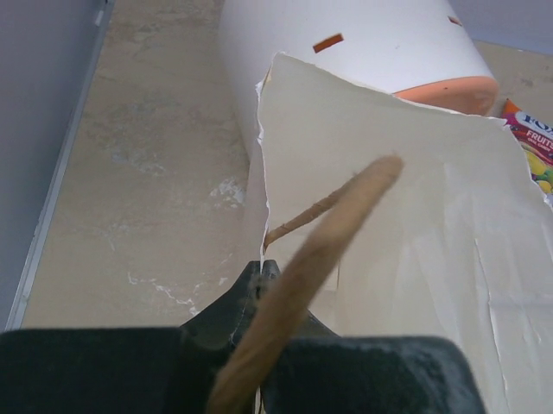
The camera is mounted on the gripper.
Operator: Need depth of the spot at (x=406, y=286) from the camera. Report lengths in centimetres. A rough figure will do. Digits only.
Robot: 27
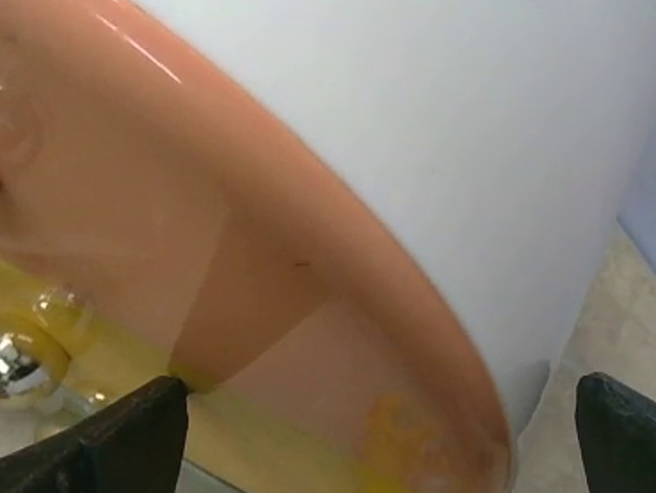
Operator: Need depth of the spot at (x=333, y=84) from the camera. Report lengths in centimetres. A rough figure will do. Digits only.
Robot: 9
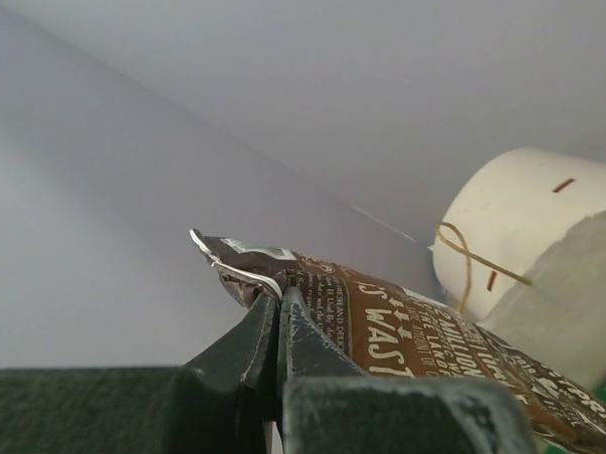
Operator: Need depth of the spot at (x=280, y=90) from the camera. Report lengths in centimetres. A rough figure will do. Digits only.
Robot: 57
